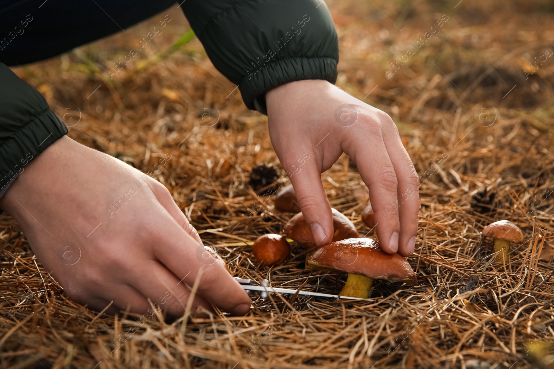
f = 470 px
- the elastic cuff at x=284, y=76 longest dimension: 8 centimeters.
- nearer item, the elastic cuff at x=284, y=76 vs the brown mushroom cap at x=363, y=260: The brown mushroom cap.
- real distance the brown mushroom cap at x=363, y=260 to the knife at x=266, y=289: 7 centimeters.
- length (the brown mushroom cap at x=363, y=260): 7 centimeters.
